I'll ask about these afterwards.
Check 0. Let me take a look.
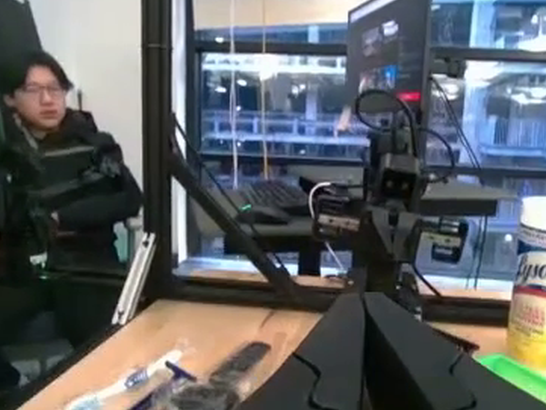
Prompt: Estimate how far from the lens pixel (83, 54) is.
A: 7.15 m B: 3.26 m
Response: B

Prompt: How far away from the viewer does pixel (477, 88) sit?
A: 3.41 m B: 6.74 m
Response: A

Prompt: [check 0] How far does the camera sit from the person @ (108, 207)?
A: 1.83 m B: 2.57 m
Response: A

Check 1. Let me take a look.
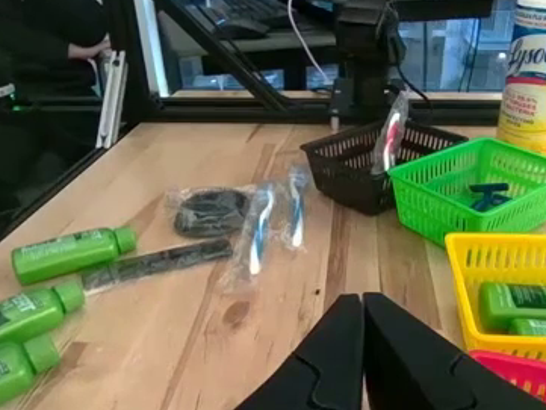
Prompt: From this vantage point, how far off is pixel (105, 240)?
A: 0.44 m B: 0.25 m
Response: A

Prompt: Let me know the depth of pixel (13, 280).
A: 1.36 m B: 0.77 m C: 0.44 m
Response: C

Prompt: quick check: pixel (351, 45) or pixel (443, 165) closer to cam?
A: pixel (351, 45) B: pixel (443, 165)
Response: B

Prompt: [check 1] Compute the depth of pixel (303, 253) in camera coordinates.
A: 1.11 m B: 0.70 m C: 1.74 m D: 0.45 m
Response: D

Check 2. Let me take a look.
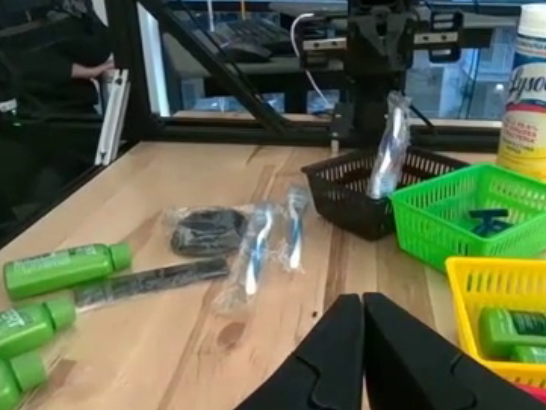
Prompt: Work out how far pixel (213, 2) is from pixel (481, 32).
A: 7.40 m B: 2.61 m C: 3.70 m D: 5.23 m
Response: B

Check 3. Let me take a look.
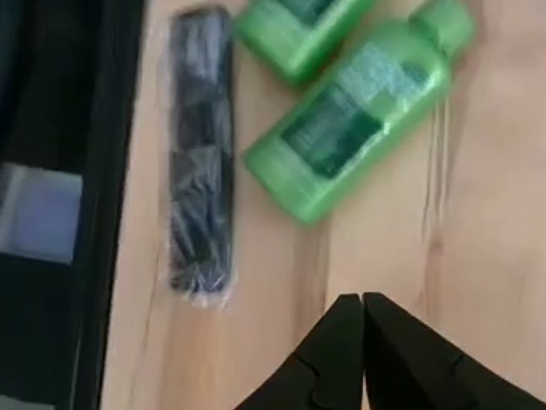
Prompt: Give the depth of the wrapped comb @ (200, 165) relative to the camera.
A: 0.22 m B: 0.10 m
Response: A

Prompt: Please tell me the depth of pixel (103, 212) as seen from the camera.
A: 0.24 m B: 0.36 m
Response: A

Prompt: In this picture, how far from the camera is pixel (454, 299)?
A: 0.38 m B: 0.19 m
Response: B

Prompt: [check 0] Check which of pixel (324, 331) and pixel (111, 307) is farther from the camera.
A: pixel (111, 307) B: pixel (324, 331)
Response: A

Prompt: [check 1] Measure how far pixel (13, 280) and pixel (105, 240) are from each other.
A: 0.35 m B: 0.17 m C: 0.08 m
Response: C

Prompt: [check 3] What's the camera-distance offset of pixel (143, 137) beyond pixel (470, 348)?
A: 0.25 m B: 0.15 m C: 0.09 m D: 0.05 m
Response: D

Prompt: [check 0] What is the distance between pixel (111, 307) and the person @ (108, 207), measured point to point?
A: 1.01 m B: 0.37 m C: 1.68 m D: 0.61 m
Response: A

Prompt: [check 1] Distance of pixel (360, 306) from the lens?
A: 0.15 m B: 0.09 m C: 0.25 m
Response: B

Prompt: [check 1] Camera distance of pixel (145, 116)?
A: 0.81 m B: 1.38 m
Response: A

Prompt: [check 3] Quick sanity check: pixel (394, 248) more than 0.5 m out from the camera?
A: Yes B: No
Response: B

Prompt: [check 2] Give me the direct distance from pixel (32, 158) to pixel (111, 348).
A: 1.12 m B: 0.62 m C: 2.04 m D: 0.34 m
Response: B

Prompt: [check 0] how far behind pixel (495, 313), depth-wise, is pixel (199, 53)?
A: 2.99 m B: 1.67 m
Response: A

